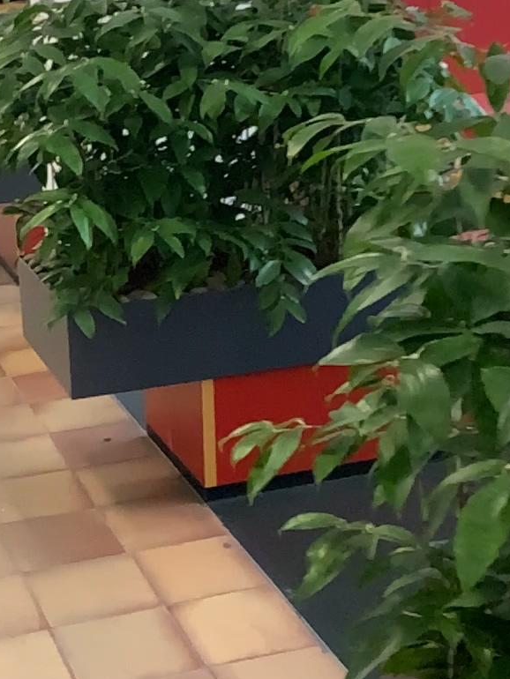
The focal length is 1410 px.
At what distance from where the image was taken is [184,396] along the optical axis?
3.40 metres

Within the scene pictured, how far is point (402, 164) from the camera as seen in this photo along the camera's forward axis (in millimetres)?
1408

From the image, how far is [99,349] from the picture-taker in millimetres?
3294

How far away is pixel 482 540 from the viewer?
3.75 ft

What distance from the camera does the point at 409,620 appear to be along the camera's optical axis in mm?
1629

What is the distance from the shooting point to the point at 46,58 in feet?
10.3

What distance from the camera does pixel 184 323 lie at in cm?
331

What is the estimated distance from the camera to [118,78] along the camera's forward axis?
3027 millimetres

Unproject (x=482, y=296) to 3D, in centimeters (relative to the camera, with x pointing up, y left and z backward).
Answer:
(4, -21, -134)

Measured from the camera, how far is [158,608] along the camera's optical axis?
2.94m
